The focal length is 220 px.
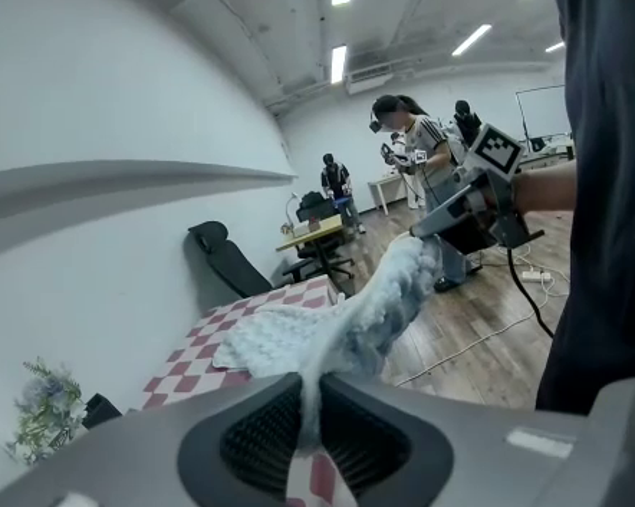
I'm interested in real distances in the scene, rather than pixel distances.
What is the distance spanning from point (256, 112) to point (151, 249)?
3099mm

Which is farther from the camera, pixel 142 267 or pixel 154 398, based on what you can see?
pixel 142 267

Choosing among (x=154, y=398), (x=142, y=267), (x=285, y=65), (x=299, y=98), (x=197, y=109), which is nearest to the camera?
(x=154, y=398)

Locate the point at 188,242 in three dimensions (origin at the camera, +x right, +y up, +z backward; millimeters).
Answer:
(-684, 68, -1047)

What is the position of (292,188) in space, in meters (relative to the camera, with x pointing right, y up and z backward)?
(-0.517, 1.359, -4.431)

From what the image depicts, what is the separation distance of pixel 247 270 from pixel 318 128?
14.405ft

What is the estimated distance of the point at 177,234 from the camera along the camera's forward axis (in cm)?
97.6

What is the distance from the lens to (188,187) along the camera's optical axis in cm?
118.0

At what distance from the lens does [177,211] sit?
102.0cm

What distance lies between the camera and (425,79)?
4.168m

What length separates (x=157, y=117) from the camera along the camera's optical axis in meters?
0.808

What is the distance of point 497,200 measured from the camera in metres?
0.238

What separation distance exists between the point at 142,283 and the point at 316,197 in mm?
2436

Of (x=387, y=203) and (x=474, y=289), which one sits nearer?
(x=474, y=289)

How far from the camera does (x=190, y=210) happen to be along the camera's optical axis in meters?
1.134

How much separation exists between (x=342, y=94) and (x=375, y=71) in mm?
898

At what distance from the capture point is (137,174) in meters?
0.763

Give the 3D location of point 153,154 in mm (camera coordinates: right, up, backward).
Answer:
(-691, 435, -741)

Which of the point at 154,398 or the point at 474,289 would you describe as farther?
the point at 474,289

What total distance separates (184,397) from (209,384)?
7.8cm

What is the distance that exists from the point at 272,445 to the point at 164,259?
102.6cm

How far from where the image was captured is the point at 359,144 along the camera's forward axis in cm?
459.5

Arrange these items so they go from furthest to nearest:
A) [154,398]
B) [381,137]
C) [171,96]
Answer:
1. [381,137]
2. [171,96]
3. [154,398]
